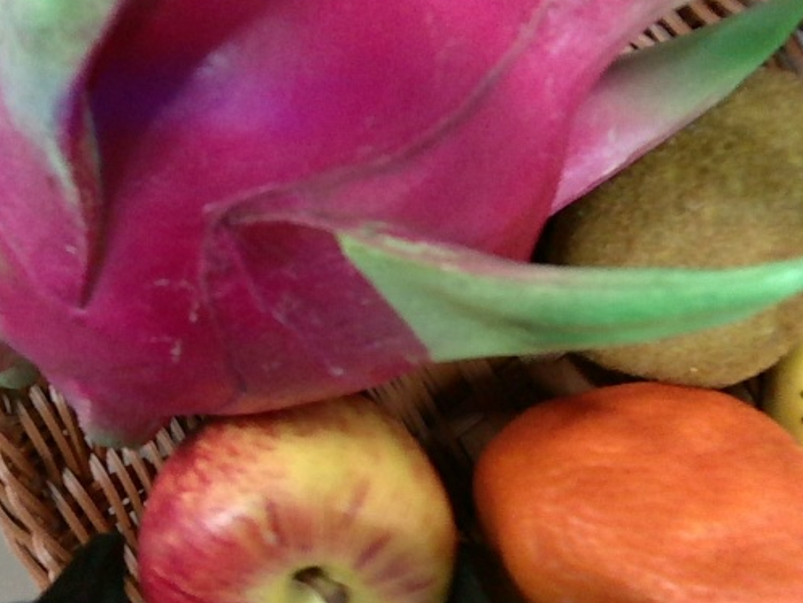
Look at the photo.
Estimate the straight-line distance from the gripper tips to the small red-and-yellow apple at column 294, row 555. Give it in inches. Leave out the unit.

2.1

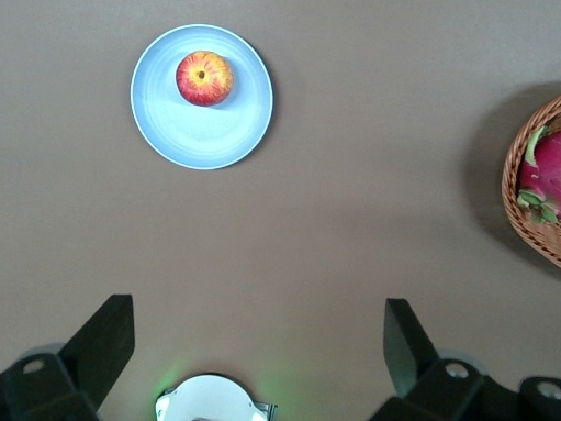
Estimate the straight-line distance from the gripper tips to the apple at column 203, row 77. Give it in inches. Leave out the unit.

16.6

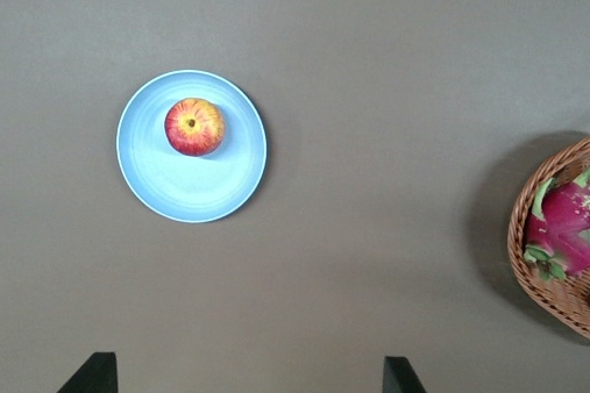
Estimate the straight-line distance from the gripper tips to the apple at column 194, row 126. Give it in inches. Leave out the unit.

16.6

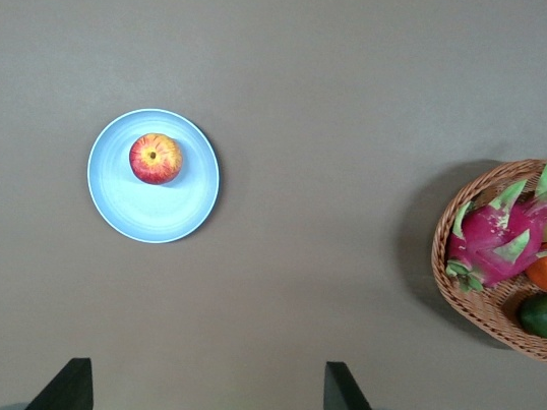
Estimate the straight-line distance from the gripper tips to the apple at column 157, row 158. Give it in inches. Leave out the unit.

16.6

